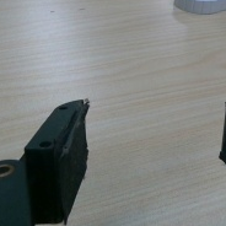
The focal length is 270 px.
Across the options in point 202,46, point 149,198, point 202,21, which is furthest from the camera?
point 202,21

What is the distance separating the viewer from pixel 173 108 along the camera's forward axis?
0.183m

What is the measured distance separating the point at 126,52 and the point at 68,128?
0.168 m

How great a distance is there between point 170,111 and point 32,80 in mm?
105

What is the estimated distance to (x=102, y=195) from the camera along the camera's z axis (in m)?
0.136

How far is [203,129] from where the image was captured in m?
0.168

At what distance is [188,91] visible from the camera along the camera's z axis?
196 mm

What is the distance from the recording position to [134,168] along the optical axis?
14.7cm

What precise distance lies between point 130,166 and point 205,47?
0.155 metres

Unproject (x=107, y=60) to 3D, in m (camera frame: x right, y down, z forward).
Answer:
(-0.004, -0.044, 0.226)

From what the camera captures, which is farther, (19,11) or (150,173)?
(19,11)

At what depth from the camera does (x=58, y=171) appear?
0.232ft

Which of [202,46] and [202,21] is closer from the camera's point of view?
[202,46]

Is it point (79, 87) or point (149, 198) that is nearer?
point (149, 198)

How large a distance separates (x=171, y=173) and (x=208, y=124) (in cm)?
4.8

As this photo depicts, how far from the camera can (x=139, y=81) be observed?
20.5 centimetres

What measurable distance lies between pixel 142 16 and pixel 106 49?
0.279 feet

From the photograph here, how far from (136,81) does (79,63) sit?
0.053m

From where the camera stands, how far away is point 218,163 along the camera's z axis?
14.9cm

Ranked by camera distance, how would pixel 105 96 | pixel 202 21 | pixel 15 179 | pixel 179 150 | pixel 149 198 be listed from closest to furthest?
pixel 15 179
pixel 149 198
pixel 179 150
pixel 105 96
pixel 202 21

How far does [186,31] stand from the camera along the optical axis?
26.9 centimetres

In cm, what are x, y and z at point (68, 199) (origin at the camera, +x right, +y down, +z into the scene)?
(-1.3, 2.5, 7.9)

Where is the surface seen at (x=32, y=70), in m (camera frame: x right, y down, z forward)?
(-0.063, -0.034, 0.216)
